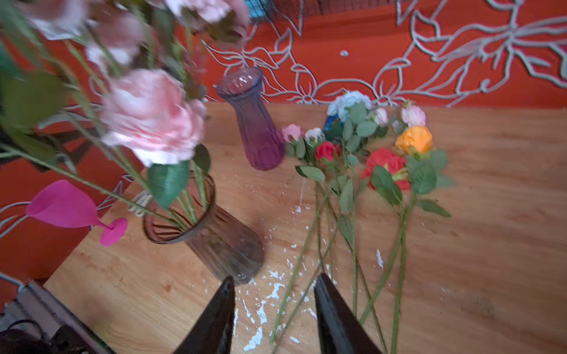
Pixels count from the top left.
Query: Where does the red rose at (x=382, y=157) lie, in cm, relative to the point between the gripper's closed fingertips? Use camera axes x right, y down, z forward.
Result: [22.3, -7.6, 32.1]
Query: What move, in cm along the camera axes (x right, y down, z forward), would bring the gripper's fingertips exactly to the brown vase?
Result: [-7.9, 4.4, 19.3]
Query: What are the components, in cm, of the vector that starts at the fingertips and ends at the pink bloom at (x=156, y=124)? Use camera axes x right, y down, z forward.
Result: [-8.7, -8.2, 5.1]
